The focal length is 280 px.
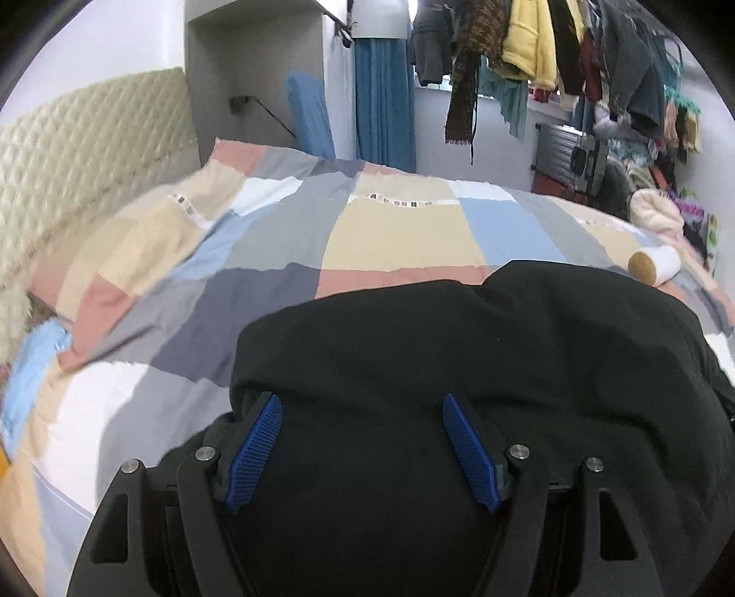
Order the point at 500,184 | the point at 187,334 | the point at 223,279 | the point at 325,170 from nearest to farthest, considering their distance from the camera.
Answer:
1. the point at 187,334
2. the point at 223,279
3. the point at 325,170
4. the point at 500,184

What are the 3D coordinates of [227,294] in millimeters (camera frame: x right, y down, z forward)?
(-175, -35, 336)

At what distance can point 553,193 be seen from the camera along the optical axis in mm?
1500

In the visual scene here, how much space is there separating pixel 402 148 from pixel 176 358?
201.7 centimetres

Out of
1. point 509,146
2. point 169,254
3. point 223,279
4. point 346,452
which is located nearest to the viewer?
point 346,452

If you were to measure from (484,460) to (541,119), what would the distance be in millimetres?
2446

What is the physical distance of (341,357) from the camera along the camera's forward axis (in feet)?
0.398

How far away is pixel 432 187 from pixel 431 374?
2.096 ft

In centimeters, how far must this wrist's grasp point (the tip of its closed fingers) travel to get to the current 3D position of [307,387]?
2.9

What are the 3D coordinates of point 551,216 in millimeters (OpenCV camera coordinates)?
(448, -248, 531)

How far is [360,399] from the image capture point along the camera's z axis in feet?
0.370

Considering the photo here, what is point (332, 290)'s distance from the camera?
1.127 feet

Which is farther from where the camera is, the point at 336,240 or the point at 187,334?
the point at 336,240

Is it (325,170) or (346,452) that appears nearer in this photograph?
(346,452)

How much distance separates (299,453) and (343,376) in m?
0.037

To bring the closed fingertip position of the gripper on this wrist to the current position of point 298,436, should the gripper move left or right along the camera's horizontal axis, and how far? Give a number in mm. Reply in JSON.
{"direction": "left", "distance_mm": 25}

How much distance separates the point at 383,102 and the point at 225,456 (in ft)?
6.846

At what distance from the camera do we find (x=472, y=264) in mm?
387

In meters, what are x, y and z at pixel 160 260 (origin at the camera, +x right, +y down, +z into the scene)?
(-0.348, -0.104, 0.388)

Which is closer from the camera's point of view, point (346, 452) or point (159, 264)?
point (346, 452)

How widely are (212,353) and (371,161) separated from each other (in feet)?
6.404

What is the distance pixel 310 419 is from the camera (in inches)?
4.34

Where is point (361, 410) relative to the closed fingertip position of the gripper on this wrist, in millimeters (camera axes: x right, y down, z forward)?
(0, 2, -19)

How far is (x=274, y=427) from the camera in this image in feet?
0.328

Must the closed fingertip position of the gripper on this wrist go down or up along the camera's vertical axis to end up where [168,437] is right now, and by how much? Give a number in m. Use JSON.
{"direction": "down", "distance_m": 0.062}

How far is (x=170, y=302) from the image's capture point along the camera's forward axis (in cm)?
32.5

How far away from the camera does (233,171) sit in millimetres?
598
